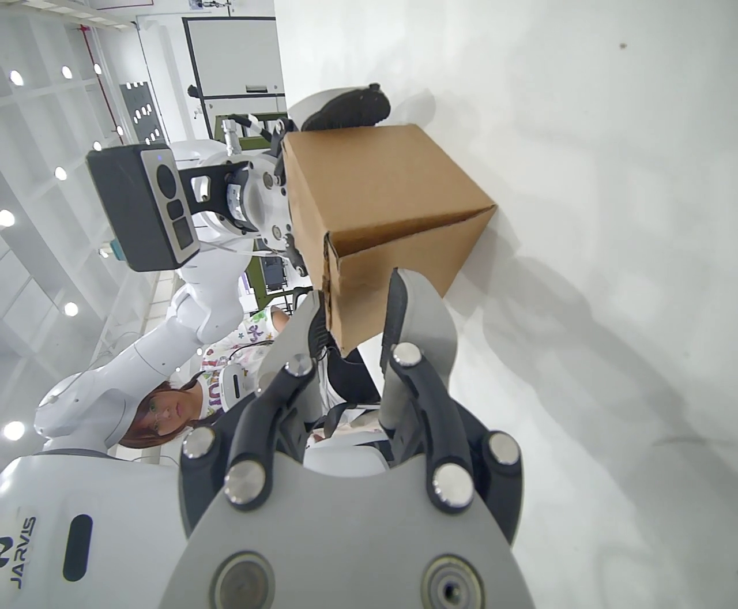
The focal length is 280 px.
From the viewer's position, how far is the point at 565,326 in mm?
101

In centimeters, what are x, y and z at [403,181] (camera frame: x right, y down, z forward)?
(1.9, -4.9, 12.4)

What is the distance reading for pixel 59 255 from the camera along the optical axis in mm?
3872

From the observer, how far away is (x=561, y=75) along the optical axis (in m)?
0.080

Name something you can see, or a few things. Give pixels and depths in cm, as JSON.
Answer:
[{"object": "carton", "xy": [380, 190], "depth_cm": 11.9}]

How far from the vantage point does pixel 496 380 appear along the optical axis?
0.484 feet

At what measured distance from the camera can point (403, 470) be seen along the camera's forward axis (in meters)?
0.061

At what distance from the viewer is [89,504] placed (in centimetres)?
30.0

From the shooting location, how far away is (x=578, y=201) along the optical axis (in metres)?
0.086

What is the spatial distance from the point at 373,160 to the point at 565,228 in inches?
3.43

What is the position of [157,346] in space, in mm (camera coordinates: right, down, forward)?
(-376, 106, 495)

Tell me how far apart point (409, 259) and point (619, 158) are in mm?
76

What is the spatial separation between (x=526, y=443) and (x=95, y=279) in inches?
249.15

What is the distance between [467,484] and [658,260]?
77mm

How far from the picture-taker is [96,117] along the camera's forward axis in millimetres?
4848

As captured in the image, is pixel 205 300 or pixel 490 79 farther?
pixel 205 300

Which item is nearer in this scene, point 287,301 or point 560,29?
point 560,29

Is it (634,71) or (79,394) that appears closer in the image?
(634,71)
